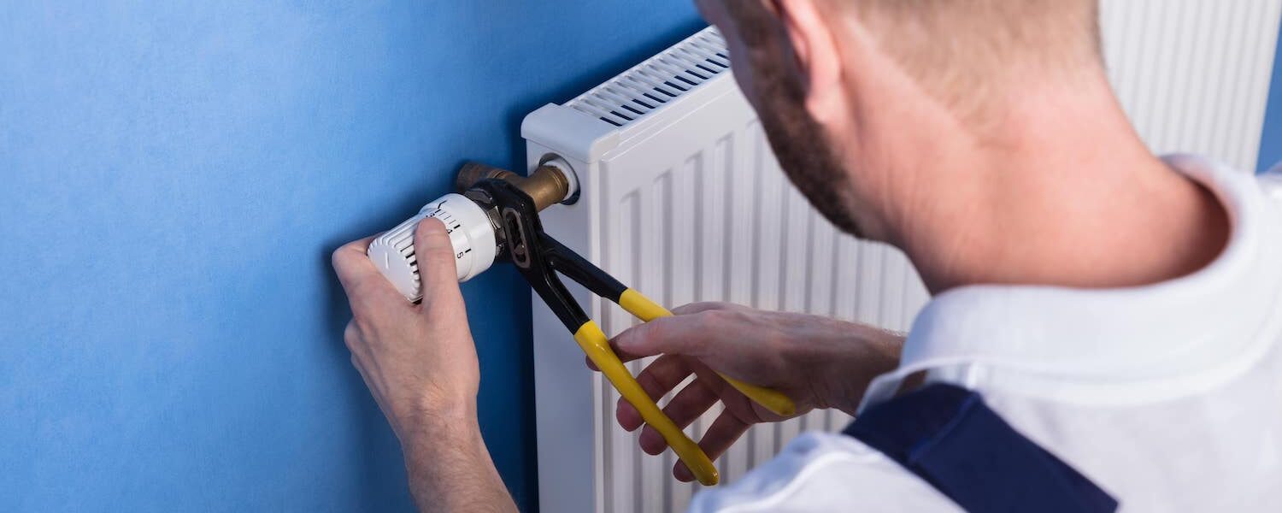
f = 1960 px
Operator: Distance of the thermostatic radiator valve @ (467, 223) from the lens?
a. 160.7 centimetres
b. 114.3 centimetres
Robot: b
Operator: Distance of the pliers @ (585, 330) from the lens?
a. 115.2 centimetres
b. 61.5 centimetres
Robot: a
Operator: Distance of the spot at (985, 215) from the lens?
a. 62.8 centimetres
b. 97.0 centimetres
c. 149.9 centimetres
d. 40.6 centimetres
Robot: b
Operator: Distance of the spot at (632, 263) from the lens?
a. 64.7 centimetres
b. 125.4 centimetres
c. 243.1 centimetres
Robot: b
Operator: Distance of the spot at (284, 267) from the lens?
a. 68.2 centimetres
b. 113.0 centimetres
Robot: b
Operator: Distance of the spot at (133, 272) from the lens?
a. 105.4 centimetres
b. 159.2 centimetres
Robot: a
